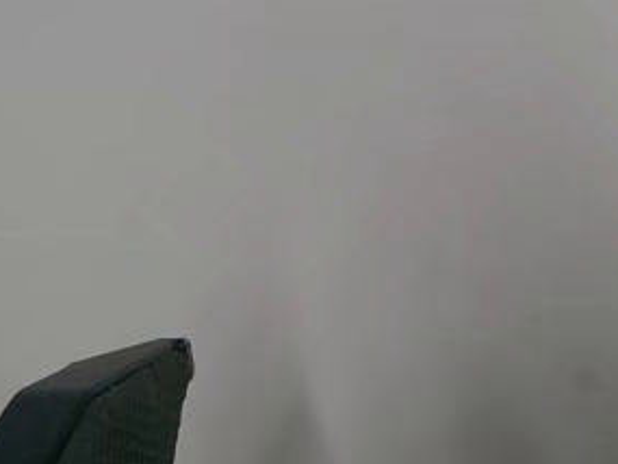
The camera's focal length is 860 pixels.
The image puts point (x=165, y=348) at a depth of 10 centimeters.
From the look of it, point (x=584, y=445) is 12 centimeters from the camera.
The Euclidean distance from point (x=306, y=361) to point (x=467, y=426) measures 3 centimeters.
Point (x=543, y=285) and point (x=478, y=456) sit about 3 centimeters from each other.
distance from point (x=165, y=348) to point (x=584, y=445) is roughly 6 centimeters
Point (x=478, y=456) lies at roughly 12 centimeters from the camera.
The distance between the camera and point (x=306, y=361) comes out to 14 centimeters.
